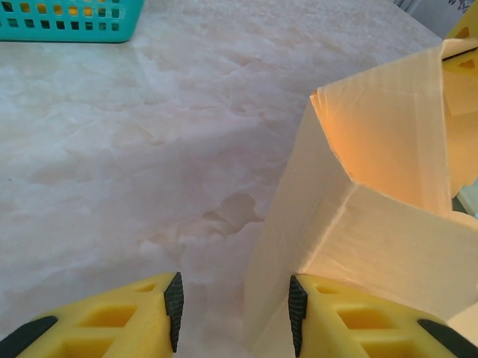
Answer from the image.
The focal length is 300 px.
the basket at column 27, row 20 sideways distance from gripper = Left 16.3 cm
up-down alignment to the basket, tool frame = Up 8.5 cm
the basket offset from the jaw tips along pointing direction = 18.8 cm
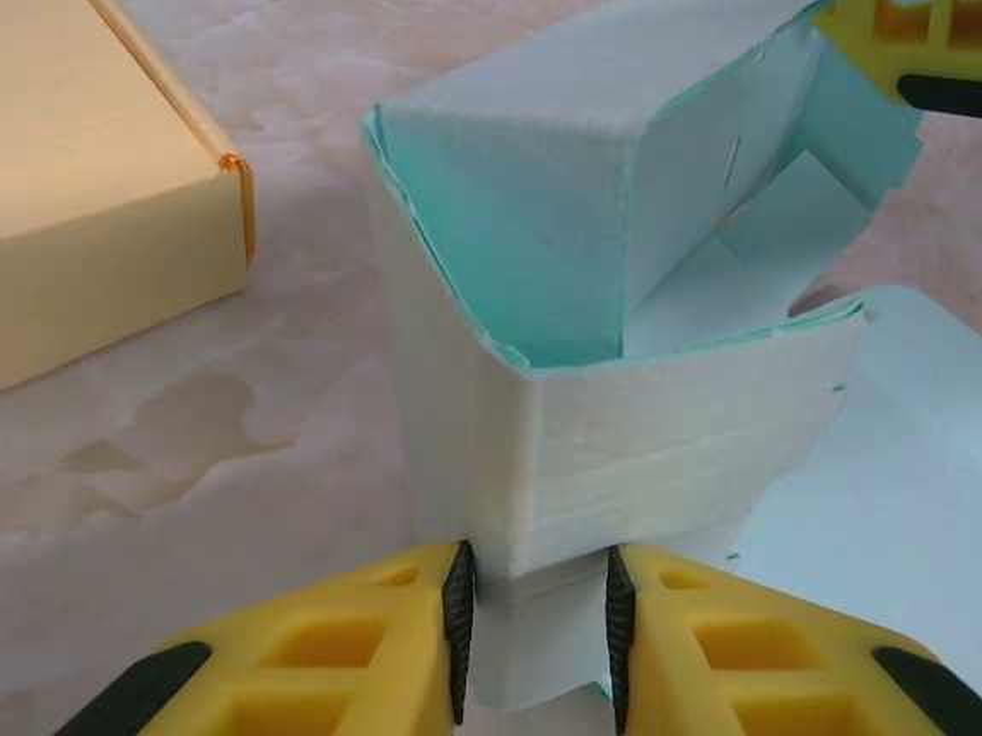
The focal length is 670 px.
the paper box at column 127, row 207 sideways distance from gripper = Left 8.3 cm
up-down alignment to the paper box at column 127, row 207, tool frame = Up 3.6 cm
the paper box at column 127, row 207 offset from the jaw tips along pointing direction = 6.1 cm
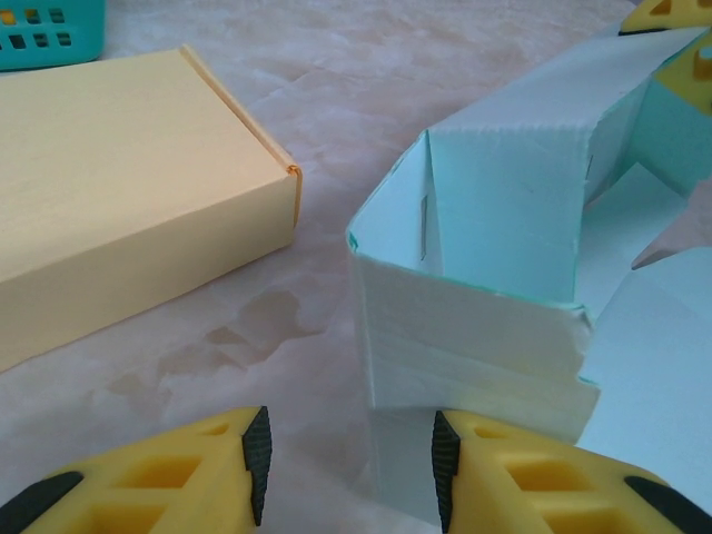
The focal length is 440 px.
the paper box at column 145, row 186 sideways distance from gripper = Left 7.2 cm
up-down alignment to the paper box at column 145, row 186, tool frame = Up 3.2 cm
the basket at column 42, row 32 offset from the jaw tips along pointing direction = 18.6 cm
